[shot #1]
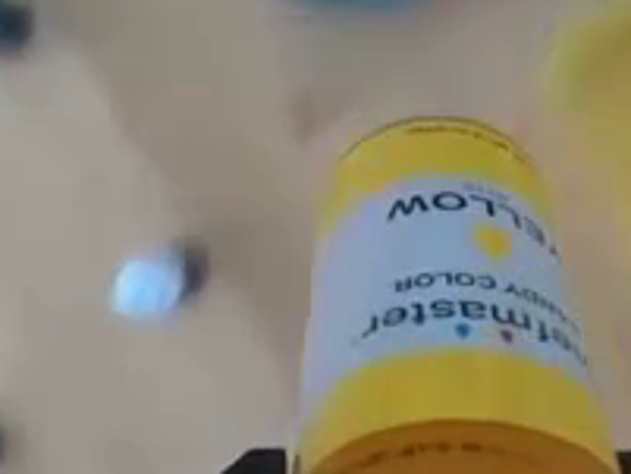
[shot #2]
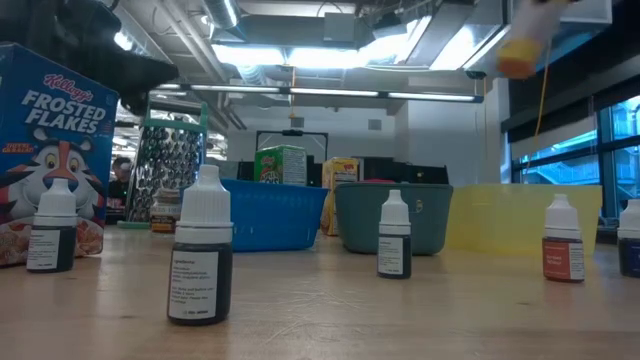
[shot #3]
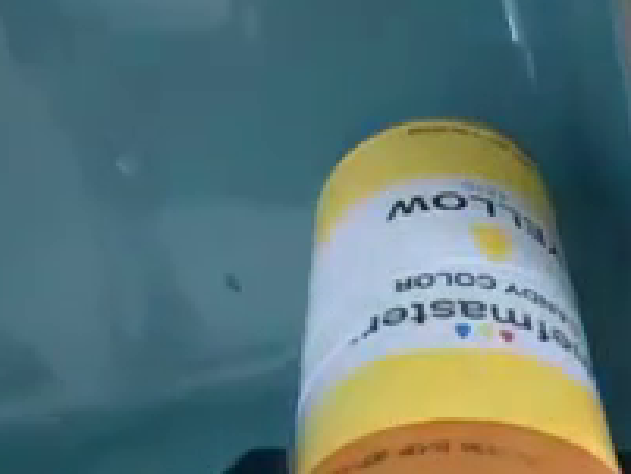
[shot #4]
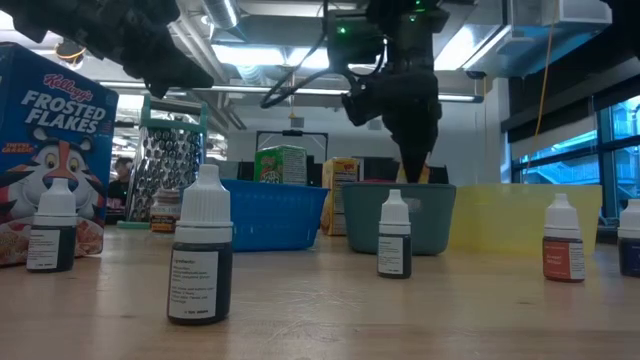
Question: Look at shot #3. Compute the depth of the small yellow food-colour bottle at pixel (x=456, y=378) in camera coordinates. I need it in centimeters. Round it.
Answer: 9

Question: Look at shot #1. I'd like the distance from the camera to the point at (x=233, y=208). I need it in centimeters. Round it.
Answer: 33

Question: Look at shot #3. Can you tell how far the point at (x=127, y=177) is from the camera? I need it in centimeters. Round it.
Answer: 17

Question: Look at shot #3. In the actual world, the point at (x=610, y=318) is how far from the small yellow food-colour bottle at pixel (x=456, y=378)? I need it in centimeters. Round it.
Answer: 6

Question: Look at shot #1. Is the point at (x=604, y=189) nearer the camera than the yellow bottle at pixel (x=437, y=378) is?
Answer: no

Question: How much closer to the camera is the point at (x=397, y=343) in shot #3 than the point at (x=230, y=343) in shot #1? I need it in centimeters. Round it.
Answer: 24

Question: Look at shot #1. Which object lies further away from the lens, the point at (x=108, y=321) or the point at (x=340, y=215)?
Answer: point at (x=108, y=321)

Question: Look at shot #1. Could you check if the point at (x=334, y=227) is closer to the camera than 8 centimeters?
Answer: no

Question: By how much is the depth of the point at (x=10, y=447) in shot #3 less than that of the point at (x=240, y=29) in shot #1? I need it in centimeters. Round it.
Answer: 14

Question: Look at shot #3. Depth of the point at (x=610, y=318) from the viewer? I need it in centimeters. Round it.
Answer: 15

